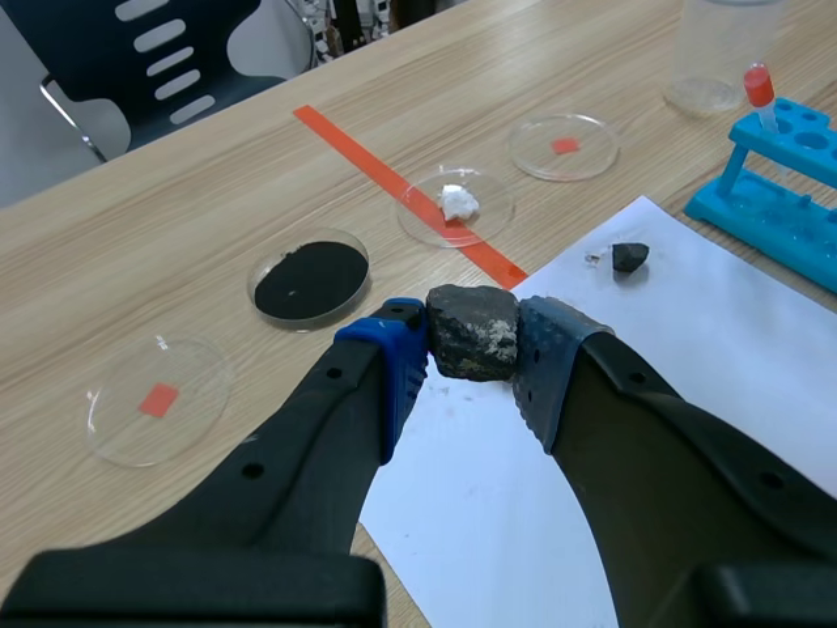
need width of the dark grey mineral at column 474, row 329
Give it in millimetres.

25

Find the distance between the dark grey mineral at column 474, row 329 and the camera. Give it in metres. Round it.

0.14

